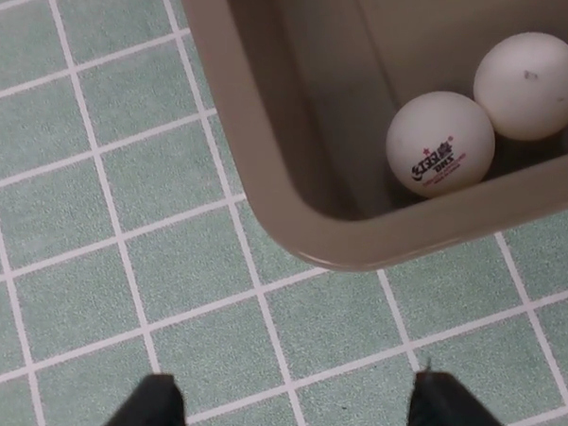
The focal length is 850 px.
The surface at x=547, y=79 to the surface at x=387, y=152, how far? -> 6.3 cm
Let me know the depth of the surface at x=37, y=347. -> 33.7 cm
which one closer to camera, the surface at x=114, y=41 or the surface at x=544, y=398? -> the surface at x=544, y=398
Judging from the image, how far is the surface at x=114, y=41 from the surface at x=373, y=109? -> 11.6 cm
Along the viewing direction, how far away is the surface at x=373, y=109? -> 34.9 cm
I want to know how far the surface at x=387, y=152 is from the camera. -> 32.7 cm
